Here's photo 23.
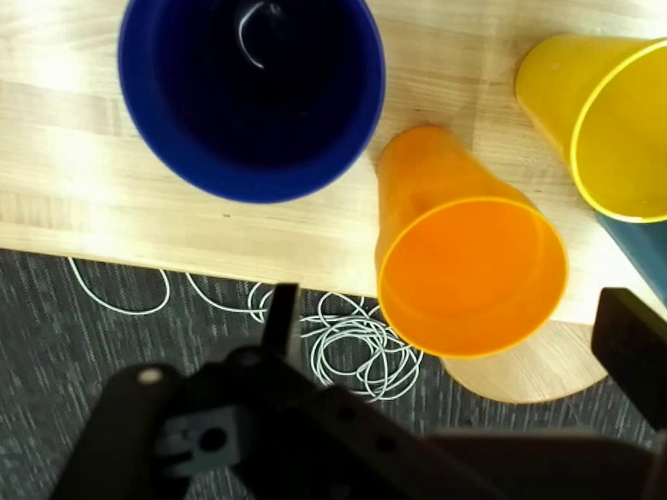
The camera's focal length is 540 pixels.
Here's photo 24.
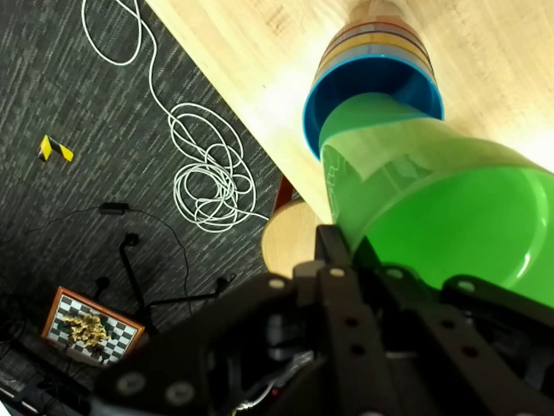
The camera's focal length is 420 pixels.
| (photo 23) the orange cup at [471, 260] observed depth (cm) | 30.2 |
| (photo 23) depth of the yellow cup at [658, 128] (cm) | 28.9 |
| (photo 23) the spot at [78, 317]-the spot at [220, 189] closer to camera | spot at [220, 189] |
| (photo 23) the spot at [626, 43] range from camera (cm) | 24.1 |
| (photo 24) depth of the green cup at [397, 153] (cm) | 16.3 |
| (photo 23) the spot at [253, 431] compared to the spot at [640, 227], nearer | spot at [253, 431] |
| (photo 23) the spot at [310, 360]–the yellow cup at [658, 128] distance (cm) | 151.6 |
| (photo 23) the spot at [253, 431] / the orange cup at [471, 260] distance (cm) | 21.3 |
